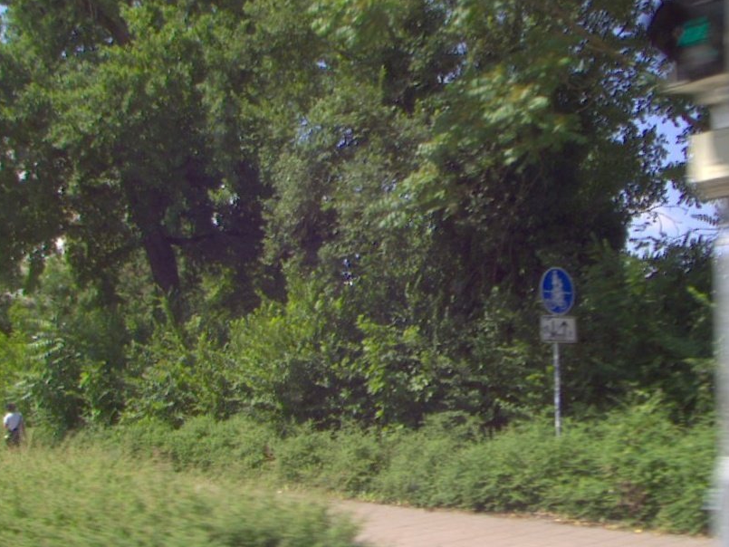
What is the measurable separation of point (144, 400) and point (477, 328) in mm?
8491

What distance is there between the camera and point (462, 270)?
17036 mm

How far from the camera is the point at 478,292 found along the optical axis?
16083 millimetres

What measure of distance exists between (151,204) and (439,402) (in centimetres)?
1269

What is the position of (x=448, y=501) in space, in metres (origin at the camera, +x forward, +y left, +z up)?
(11.72, -1.14, -2.95)

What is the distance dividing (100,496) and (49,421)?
18241 mm

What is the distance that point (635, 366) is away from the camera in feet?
37.9

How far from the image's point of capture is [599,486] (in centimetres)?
998

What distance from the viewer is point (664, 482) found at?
954 centimetres

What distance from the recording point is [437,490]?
39.8 ft

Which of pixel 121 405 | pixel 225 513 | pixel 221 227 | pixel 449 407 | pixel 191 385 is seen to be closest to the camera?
pixel 225 513

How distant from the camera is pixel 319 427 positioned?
1692 cm

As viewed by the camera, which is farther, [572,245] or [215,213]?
[215,213]

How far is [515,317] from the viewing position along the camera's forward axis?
521 inches

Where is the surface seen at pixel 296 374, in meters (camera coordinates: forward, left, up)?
(15.90, 1.22, -1.75)

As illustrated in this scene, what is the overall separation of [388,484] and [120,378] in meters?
10.6

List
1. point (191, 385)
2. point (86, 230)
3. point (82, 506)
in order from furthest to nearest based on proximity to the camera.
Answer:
point (86, 230), point (191, 385), point (82, 506)

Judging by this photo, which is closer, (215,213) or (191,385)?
(191,385)

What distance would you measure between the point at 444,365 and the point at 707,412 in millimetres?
5009

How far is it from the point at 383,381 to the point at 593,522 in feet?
16.0

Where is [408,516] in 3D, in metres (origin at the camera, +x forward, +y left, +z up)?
(10.96, -0.56, -2.95)

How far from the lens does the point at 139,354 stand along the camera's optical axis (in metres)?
21.0

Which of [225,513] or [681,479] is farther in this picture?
[681,479]
